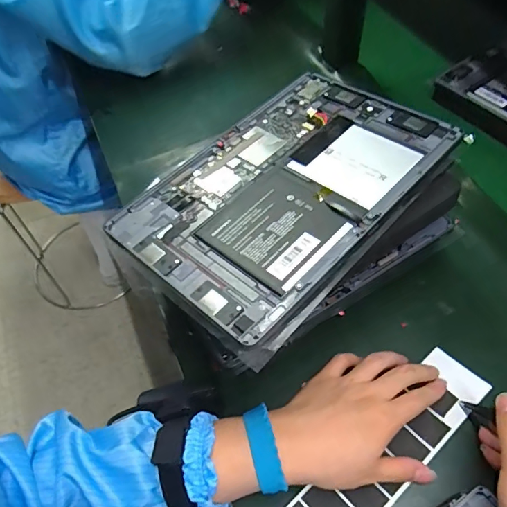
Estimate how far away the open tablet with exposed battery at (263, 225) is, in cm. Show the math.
Opposite edges: (384, 97), (198, 311)
Physical size ~ 22.7 cm
Apparent size = sqrt((384 - 198)**2 + (311 - 97)**2) = 284 px
Focal length ~ 440 px
Depth = focal length * physical size / apparent size = 440 * 22.7 / 284 = 35.2 cm
